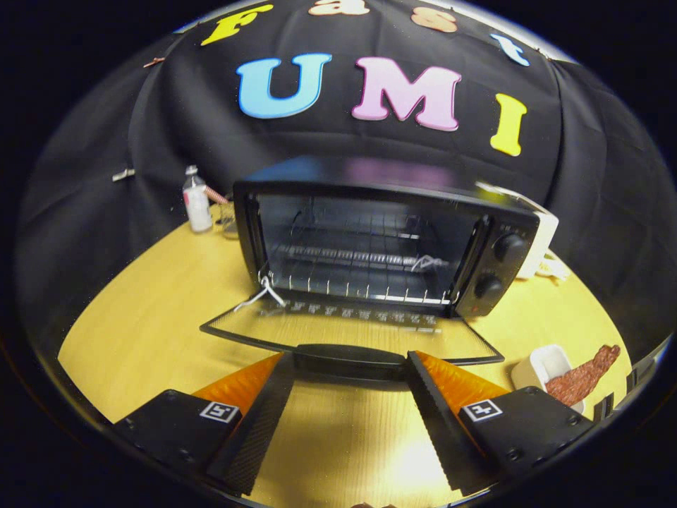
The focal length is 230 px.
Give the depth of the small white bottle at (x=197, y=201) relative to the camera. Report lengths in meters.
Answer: That's 0.46 meters.
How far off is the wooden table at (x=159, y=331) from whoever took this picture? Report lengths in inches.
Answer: About 9 inches from the camera.
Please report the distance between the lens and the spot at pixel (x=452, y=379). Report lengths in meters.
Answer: I'd say 0.09 meters.
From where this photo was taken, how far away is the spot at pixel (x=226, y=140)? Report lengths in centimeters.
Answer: The spot at pixel (x=226, y=140) sits about 63 centimeters away.
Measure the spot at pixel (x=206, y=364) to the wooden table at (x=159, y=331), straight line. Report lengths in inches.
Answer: ~4 inches
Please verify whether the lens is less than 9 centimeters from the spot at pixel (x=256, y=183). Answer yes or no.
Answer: no
